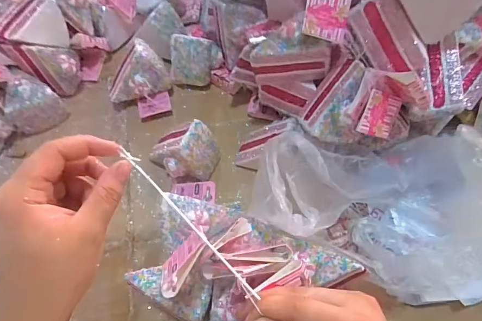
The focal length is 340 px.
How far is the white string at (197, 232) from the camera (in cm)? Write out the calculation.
Edge pixels: (119, 146), (256, 301)
True size ≈ 16.8 cm
Size in pixels = √((256 - 119)² + (301 - 146)²) = 207 px
Distance = focal length × true size / size in pixels = 340 × 16.8 / 207 = 27.6 cm
